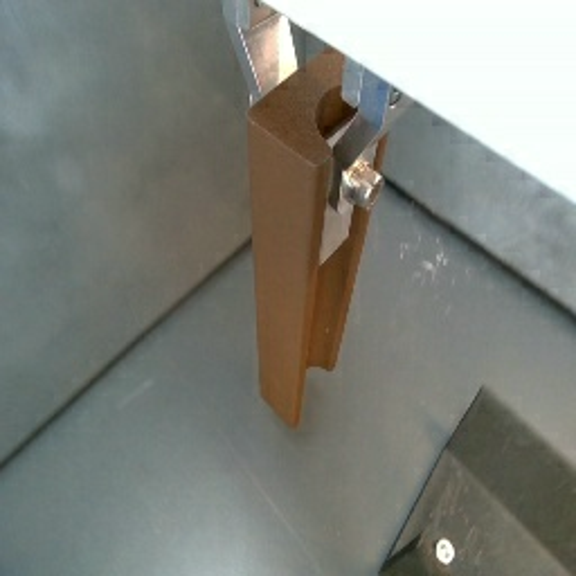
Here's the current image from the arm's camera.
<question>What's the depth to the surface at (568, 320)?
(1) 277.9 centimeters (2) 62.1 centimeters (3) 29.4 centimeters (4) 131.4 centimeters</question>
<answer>(3) 29.4 centimeters</answer>
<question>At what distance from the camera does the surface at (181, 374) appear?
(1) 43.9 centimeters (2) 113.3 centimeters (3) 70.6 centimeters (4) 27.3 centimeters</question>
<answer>(4) 27.3 centimeters</answer>
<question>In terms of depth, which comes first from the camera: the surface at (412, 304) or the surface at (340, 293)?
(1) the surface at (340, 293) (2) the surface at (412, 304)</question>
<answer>(1) the surface at (340, 293)</answer>
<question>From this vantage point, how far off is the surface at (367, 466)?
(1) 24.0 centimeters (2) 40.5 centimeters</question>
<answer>(1) 24.0 centimeters</answer>
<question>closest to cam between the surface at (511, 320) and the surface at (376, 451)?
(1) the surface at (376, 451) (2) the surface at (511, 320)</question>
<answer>(1) the surface at (376, 451)</answer>
